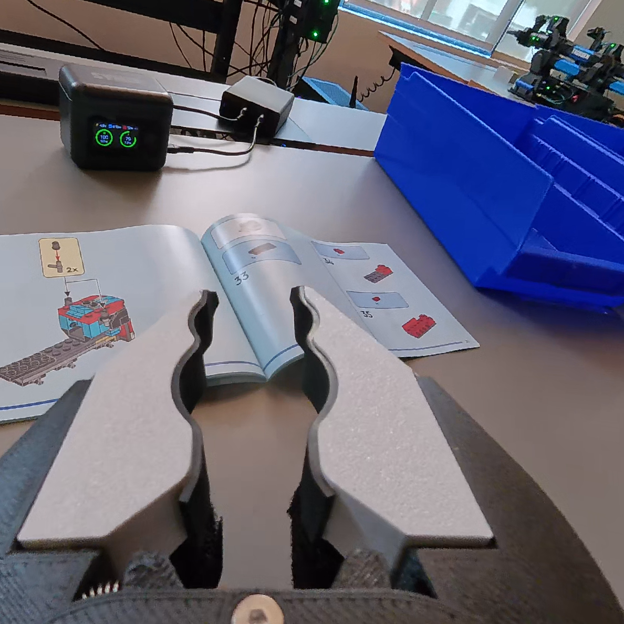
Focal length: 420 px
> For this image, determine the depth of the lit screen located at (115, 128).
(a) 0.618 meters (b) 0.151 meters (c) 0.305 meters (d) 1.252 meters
(c) 0.305 meters
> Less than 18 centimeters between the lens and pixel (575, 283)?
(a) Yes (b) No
(b) No
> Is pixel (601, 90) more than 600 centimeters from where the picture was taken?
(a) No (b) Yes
(a) No
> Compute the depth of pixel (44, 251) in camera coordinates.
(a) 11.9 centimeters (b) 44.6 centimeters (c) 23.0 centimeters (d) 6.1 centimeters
(c) 23.0 centimeters
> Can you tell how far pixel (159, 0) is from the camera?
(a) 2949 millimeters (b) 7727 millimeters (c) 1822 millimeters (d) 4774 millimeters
(c) 1822 millimeters
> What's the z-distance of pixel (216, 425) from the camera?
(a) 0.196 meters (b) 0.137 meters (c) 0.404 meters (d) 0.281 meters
(a) 0.196 meters
